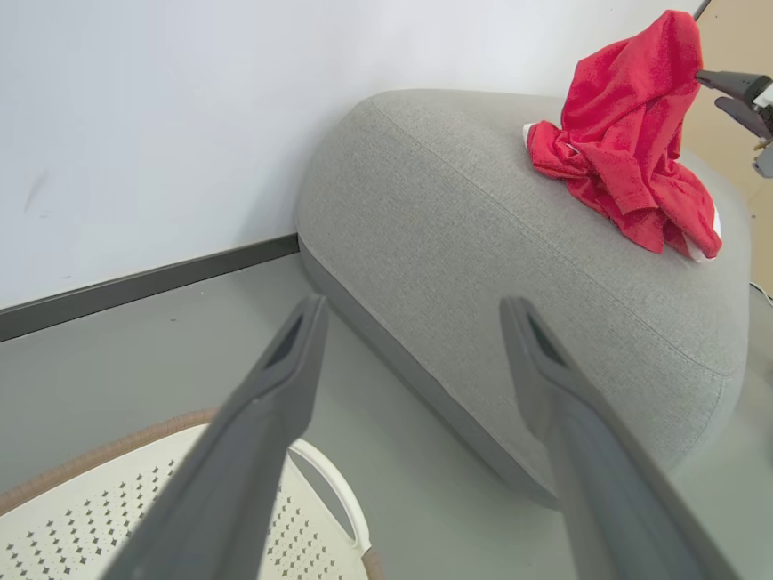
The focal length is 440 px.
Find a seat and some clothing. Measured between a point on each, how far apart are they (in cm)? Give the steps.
Seat: at (476, 233), depth: about 45.3 cm
Clothing: at (627, 144), depth: about 43.2 cm
Gap across the image: about 17.4 cm
Depth gap = 45.3 - 43.2 = 2.1 cm
Total distance = sqrt(gap across the image^2 + depth gap^2) = sqrt(17.4^2 + 2.1^2) = 17.5 cm
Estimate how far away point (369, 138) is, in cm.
51.2
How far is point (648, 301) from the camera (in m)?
0.403
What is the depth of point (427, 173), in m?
0.479
